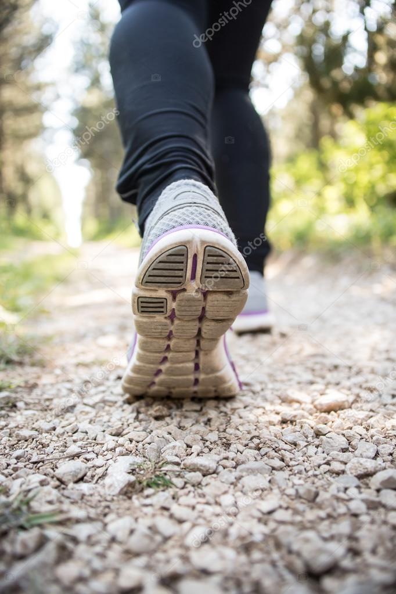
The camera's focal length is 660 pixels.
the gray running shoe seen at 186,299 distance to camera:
51 centimetres
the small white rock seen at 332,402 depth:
61 centimetres
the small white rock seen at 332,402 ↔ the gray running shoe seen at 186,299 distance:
19 centimetres
